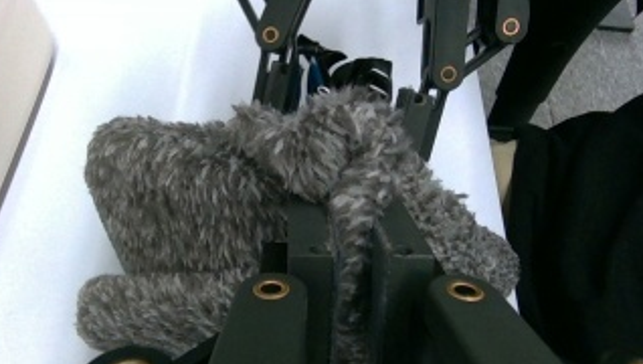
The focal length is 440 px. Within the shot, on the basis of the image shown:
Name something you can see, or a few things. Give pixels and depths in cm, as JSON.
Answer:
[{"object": "grey fuzzy knitted sock", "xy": [176, 180], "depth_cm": 10.3}]

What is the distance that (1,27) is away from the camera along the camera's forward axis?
22.5cm

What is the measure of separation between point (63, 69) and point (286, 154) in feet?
0.865

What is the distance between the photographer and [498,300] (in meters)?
0.069

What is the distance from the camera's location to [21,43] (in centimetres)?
24.6

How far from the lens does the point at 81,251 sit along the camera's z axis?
241mm

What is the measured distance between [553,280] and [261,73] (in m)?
0.289

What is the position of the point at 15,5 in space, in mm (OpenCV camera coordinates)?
(-171, -99, 236)

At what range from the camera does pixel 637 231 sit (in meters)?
0.326

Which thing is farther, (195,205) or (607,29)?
(607,29)

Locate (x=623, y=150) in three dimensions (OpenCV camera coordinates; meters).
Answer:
(0.255, -0.026, 0.381)

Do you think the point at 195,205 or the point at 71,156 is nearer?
the point at 195,205

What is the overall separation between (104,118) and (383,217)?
246mm

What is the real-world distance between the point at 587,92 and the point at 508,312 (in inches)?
51.98

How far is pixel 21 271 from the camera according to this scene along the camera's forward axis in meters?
0.233

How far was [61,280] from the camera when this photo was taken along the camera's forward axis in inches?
9.21

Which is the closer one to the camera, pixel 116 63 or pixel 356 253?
pixel 356 253

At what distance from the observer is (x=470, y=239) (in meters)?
0.100
